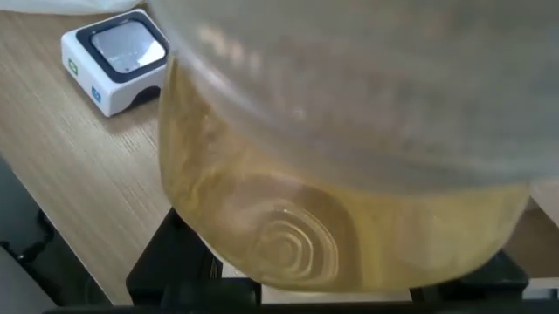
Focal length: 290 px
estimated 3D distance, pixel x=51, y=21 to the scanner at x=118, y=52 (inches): 5
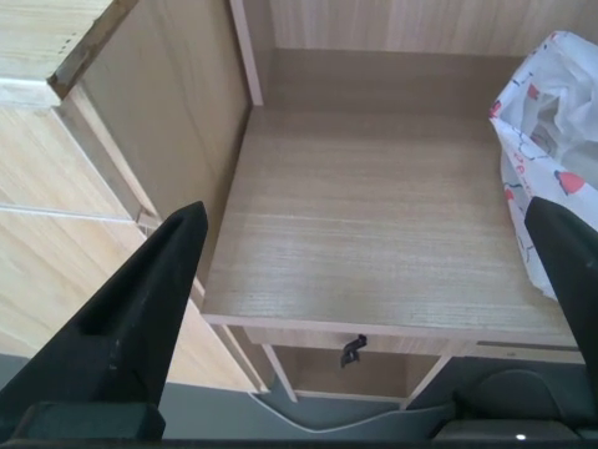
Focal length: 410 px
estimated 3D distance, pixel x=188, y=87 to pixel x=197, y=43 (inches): 2
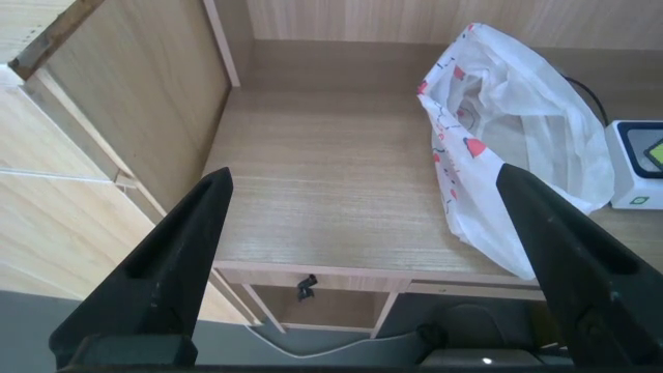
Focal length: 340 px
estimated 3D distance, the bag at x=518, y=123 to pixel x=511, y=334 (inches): 30
